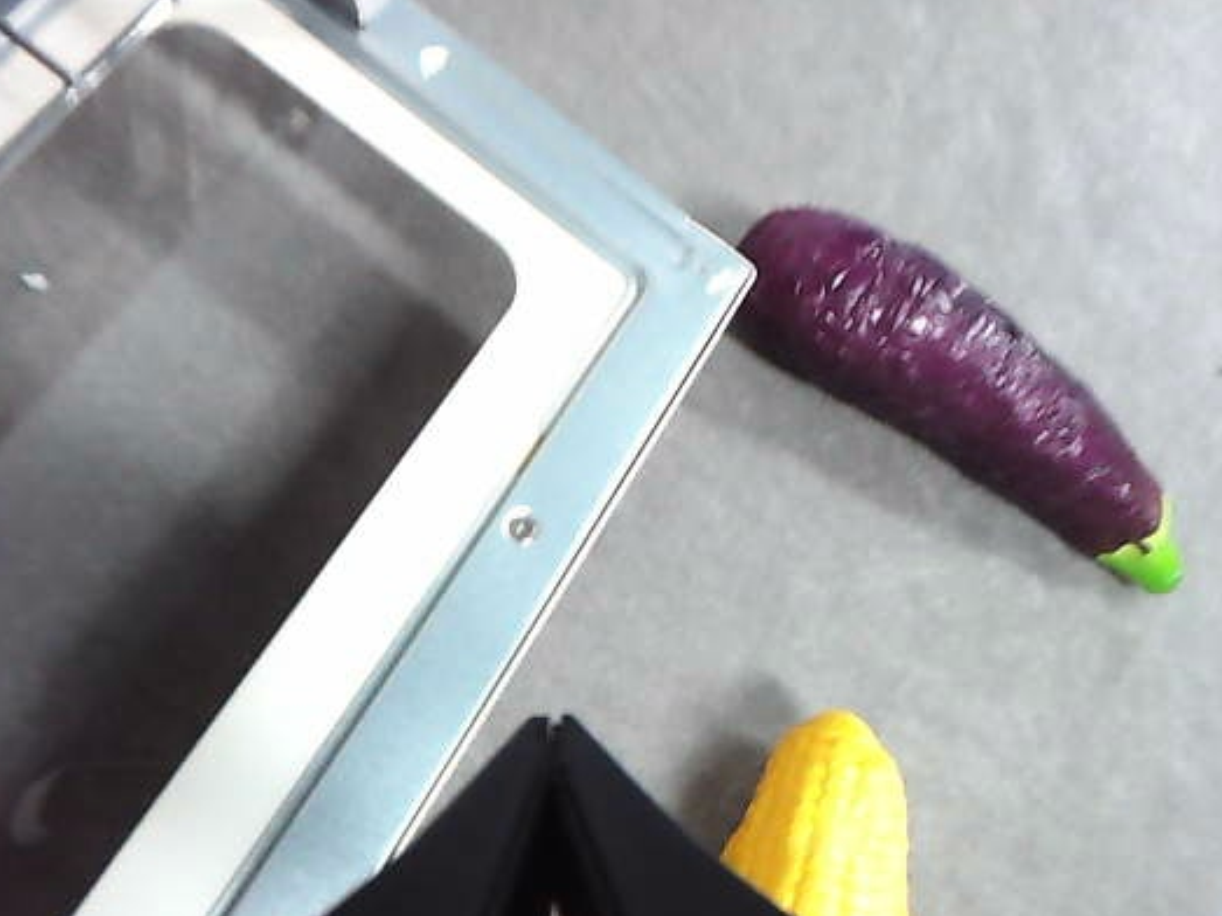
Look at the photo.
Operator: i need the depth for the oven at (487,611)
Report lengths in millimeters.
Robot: The oven at (487,611) sits about 207 millimeters away.
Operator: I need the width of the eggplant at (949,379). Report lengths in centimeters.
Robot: 4.1 centimeters wide.
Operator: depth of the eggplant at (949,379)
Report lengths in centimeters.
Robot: The depth is 28.5 centimeters.
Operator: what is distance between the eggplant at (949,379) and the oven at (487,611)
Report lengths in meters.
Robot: approx 0.154 meters
